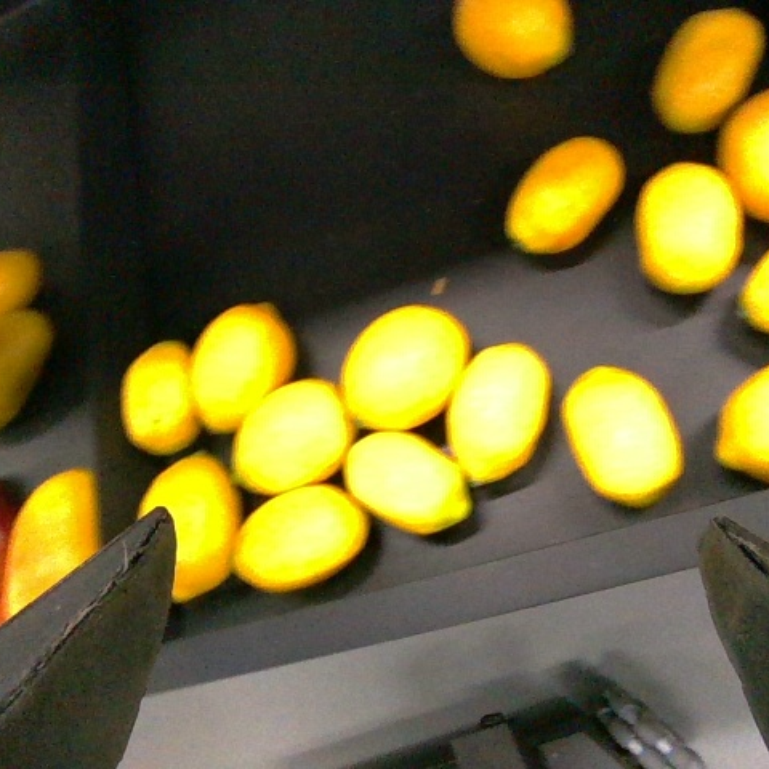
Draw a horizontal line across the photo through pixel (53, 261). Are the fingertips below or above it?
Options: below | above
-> below
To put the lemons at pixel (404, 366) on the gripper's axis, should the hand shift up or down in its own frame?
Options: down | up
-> down
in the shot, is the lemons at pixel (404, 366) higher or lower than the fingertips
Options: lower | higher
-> higher
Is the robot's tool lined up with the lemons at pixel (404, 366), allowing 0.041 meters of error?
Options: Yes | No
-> No
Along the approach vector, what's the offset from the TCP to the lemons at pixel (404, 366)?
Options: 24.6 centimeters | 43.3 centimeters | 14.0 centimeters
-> 24.6 centimeters
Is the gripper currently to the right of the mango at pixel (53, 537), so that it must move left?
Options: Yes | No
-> Yes
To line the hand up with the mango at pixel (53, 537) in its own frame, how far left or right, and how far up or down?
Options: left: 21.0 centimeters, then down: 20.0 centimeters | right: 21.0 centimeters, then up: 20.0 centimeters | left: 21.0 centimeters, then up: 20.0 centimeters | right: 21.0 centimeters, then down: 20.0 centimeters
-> left: 21.0 centimeters, then down: 20.0 centimeters
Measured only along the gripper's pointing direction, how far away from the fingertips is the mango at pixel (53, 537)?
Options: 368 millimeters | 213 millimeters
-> 213 millimeters
